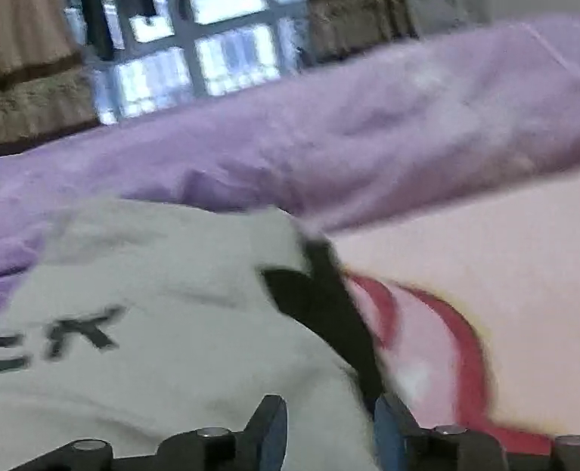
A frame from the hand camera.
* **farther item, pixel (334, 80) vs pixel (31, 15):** pixel (31, 15)
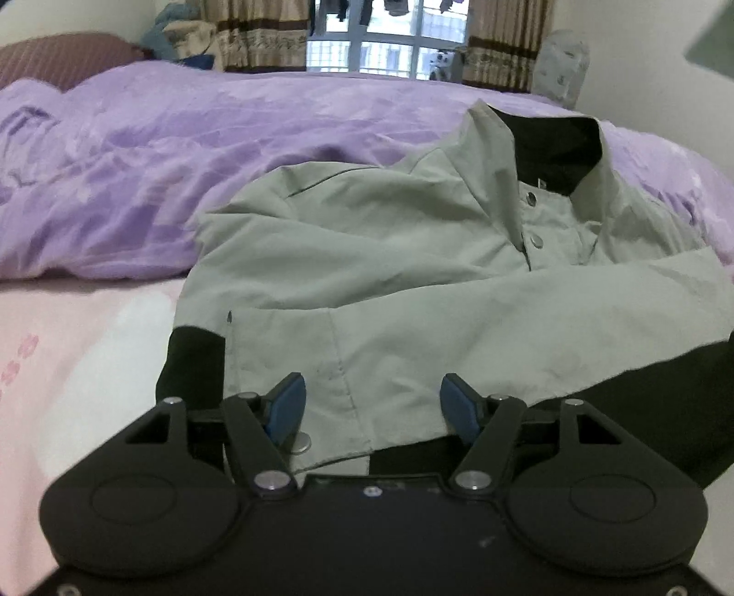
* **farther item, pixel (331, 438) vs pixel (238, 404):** pixel (331, 438)
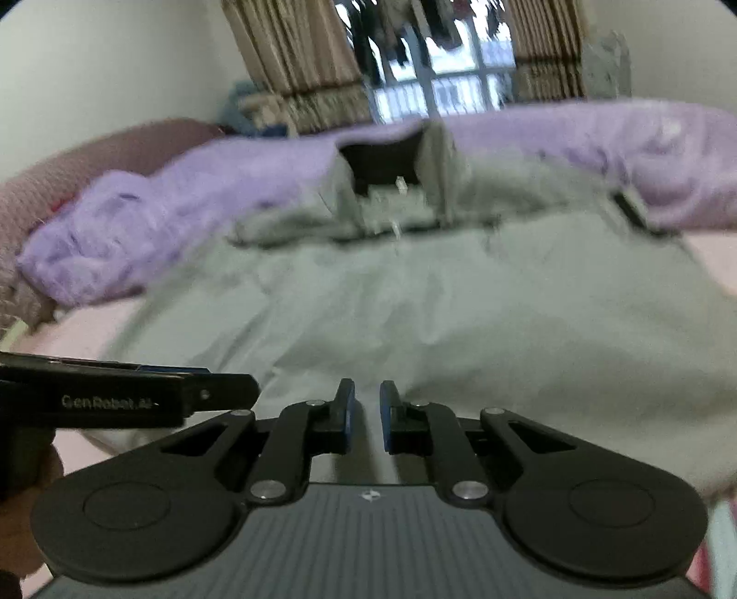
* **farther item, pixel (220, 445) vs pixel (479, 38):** pixel (479, 38)
